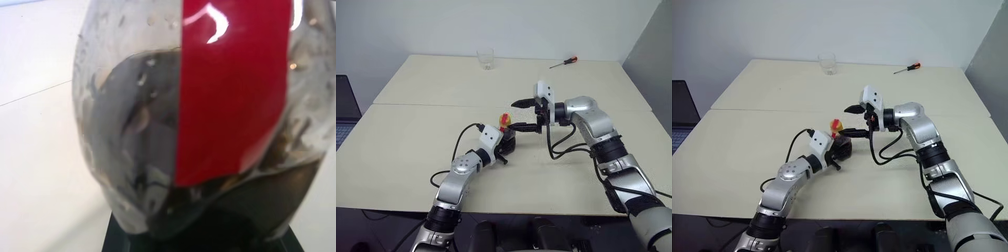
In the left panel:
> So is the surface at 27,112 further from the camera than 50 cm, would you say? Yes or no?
no
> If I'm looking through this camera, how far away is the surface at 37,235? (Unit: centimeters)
13.6
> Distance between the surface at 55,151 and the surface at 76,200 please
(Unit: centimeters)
5.4
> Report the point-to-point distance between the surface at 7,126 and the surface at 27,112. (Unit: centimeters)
2.3
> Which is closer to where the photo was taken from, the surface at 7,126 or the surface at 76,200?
surface at 76,200
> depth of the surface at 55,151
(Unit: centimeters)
18.3
